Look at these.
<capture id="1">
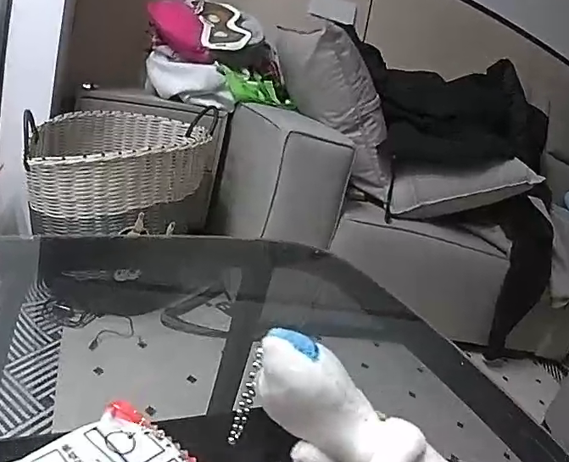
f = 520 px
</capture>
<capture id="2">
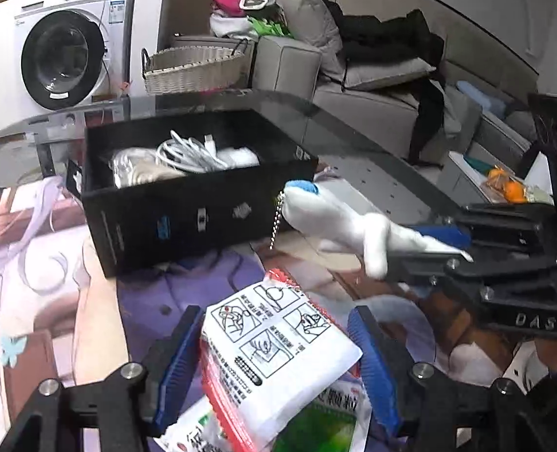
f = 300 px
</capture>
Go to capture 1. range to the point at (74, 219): 1.04 metres
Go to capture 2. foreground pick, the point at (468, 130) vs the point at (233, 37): the point at (233, 37)
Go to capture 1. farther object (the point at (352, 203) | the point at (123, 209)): the point at (352, 203)
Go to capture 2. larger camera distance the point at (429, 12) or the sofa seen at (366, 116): the point at (429, 12)
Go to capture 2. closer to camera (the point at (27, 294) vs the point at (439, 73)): the point at (27, 294)
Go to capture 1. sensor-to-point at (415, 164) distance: 1.44 metres
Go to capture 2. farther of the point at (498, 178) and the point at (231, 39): the point at (231, 39)
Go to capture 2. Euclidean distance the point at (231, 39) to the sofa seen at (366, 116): 0.79 metres
